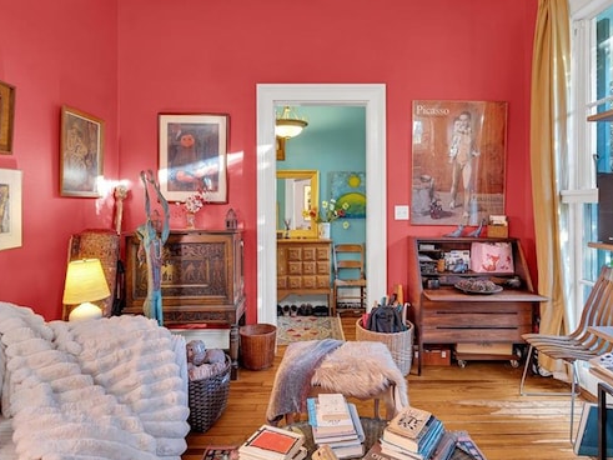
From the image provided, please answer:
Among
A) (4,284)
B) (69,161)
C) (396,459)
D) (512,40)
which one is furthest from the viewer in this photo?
(512,40)

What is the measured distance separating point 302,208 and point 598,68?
345 centimetres

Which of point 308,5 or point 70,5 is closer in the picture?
point 70,5

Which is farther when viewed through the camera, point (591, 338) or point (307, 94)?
point (307, 94)

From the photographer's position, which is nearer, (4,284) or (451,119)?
(4,284)

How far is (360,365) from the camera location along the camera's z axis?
6.36ft

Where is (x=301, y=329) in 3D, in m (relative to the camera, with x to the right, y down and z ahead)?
(-0.05, 1.02, 4.31)

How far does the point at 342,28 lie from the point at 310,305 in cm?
312

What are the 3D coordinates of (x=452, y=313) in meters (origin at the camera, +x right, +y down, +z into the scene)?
(1.09, 0.62, 3.07)

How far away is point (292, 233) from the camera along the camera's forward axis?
5.36m

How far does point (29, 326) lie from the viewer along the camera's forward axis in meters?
1.99

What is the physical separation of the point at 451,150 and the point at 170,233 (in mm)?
2319

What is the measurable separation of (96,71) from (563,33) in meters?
3.37

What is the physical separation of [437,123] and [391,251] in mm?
1138

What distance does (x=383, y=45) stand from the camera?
3.43 meters

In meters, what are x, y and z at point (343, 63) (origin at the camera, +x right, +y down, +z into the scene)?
(0.31, -1.39, 3.45)

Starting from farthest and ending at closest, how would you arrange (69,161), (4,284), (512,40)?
(512,40) → (69,161) → (4,284)

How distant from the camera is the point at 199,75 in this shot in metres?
3.49

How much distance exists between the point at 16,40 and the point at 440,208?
3.05 metres

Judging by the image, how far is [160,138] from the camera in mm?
3489

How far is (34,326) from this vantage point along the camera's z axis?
6.57ft

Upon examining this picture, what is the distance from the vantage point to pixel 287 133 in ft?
15.4

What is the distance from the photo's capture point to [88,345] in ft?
6.64
